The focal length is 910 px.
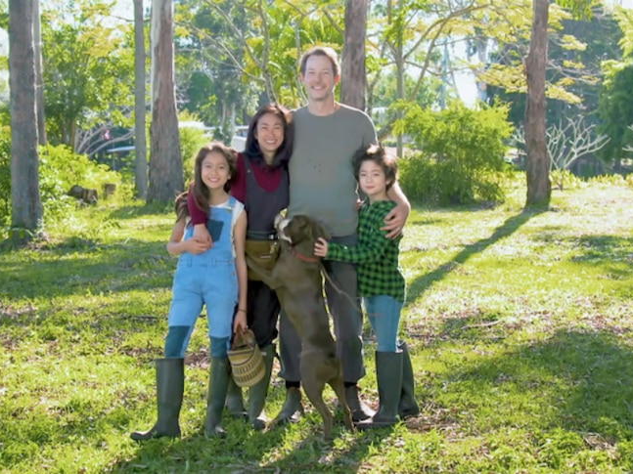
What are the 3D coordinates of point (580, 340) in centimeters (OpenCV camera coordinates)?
(186, 73, 644)

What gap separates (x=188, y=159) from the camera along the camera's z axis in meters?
28.2

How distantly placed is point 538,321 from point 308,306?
11.4ft

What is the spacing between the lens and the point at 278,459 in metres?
4.07

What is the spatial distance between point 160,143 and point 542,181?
8.33m

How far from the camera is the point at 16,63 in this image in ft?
38.2

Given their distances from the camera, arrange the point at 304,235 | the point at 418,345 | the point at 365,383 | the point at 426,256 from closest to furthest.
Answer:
the point at 304,235 → the point at 365,383 → the point at 418,345 → the point at 426,256

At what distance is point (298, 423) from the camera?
180 inches

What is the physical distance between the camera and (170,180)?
781 inches

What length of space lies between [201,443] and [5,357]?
7.93 feet

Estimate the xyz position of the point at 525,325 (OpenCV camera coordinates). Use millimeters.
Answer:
(1615, 687, 7031)

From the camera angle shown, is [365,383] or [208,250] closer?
[208,250]

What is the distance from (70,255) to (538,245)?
624cm

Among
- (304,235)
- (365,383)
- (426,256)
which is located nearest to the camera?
(304,235)

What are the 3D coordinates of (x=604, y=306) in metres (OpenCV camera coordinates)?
(2.46, 0.59, 7.80)

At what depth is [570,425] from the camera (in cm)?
446

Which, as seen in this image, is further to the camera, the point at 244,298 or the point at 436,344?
the point at 436,344

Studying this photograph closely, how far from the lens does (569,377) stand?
5405 mm

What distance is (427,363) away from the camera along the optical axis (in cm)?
592

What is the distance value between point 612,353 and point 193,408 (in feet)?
9.33

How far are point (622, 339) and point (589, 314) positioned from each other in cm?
104

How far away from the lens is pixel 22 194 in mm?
12027

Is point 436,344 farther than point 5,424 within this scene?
Yes
